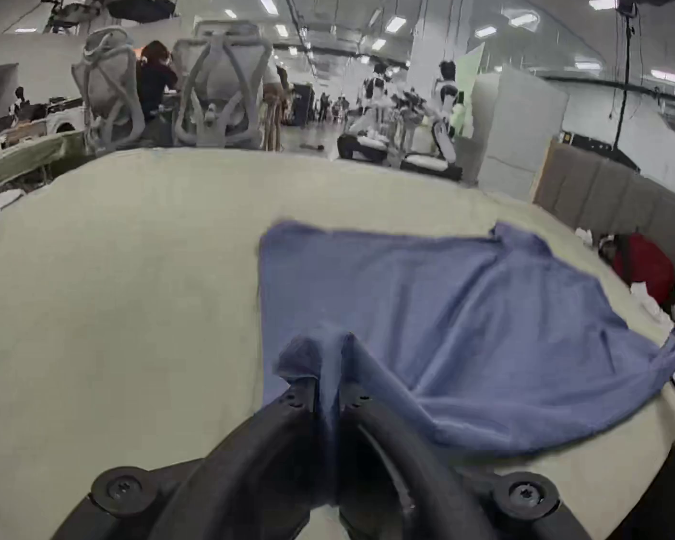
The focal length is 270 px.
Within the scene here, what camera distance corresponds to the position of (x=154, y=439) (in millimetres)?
126

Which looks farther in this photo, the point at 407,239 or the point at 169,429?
the point at 407,239

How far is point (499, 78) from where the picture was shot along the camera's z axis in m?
2.27

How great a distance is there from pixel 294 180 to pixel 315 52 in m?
7.04

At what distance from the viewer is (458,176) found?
2.80m

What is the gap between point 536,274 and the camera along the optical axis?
0.40 m

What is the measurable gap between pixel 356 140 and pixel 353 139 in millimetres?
40

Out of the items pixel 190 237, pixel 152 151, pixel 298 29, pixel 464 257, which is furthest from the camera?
pixel 298 29

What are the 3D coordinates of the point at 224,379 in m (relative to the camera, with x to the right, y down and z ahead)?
(-0.082, 0.081, 0.179)

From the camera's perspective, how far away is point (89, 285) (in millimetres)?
220

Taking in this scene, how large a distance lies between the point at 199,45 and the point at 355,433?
1519 mm

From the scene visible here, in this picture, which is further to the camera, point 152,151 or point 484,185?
point 484,185

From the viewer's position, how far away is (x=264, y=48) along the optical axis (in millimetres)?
1011

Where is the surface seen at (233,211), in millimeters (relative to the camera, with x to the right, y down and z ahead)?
(-175, -98, 432)

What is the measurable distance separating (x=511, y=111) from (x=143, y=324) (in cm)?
362.3

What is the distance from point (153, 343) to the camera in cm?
18.7

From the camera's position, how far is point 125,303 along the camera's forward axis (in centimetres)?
21.5

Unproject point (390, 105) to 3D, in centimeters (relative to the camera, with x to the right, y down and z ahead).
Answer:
(72.0, -217.7, 317.8)

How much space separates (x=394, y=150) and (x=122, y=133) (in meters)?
3.59

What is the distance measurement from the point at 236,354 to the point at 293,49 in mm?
7613

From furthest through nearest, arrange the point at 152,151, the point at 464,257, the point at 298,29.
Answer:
the point at 298,29 → the point at 152,151 → the point at 464,257

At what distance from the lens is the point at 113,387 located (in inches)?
5.65

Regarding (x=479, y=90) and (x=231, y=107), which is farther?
(x=479, y=90)
